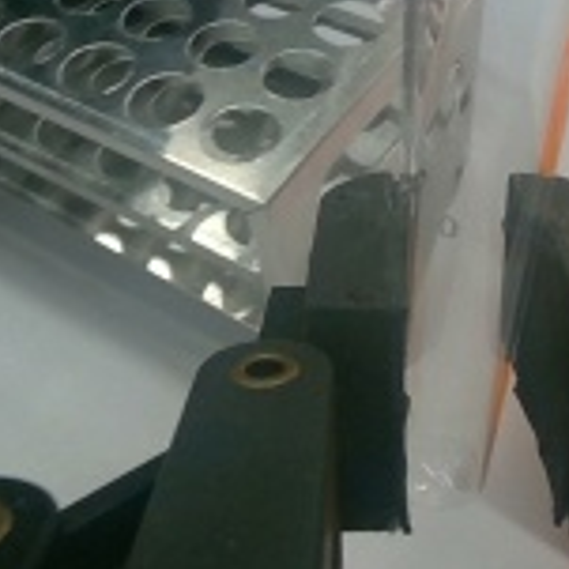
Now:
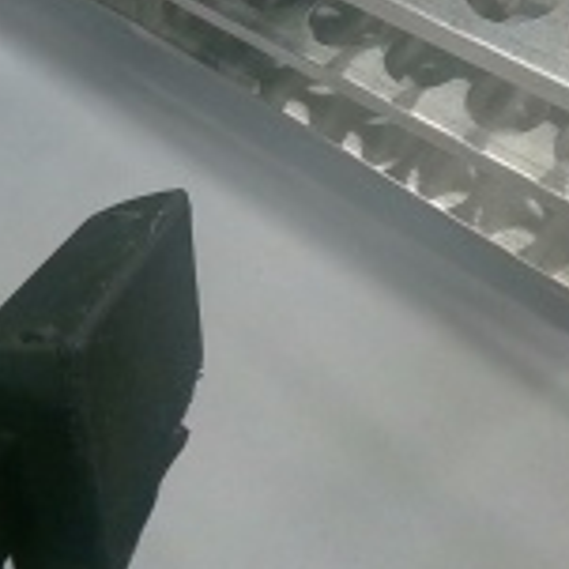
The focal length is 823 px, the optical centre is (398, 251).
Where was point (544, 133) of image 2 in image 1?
[220, 216]
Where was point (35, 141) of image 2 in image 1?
out of view
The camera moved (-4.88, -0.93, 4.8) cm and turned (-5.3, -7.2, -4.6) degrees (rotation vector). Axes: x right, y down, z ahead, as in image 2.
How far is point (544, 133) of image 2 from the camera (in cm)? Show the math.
In image 1: (220, 216)
Lens distortion: small
Without the rotation = (220, 216) rotated by (5.3, 7.2, 4.6) degrees = (331, 131)
Shift in x = 331 - 544 = -213 px
Pixels from centre = 331 - 398 = -67 px
Depth = (focal length * move right - pixels from centre * move ahead) / shift = (823 * (-4.88) - (-67) * 4.8) / (-213) = (-4016.24 - (-321.6)) / (-213) = -3694.64 / (-213) = 17.3 cm
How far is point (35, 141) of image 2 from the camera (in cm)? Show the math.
In image 1: out of view, so can't triangulate
Depth ~ 23.9 cm
